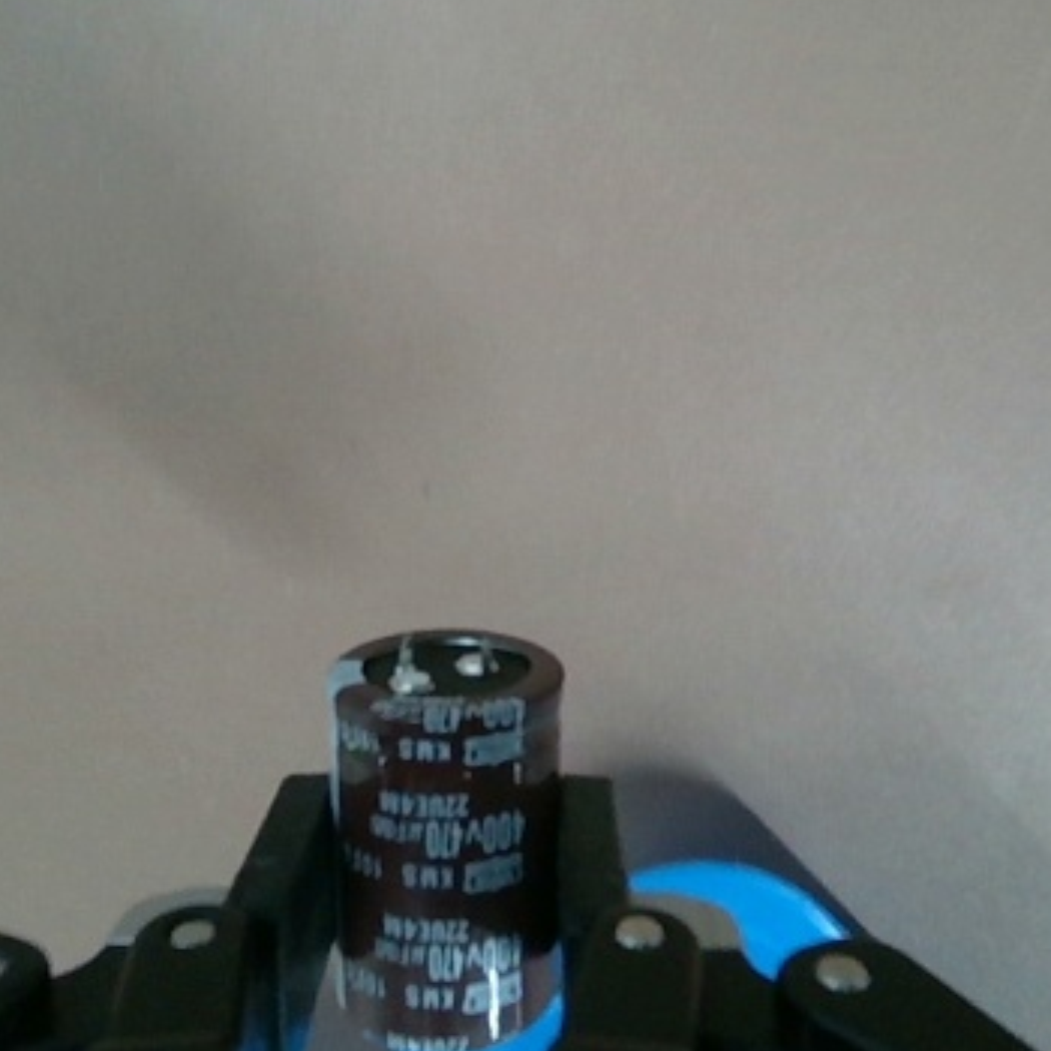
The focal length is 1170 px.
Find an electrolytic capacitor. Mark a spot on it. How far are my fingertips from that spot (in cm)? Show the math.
Where the fingertips would meet: at (444, 885), depth: about 16.4 cm
Electrolytic capacitor: at (442, 794), depth: about 13.7 cm
Ahead = object depth - fingertip depth = 13.7 - 16.4 = -2.7 cm
Right of the fingertips: about 0.2 cm
Down from the fingertips: about -2.1 cm
Distance = sqrt(ahead^2 + right^2 + down^2) = sqrt((-2.7)^2 + 0.2^2 + (-2.1)^2) = 3.4 cm
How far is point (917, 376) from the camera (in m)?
0.258
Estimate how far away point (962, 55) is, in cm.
24.6
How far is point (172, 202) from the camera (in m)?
0.257
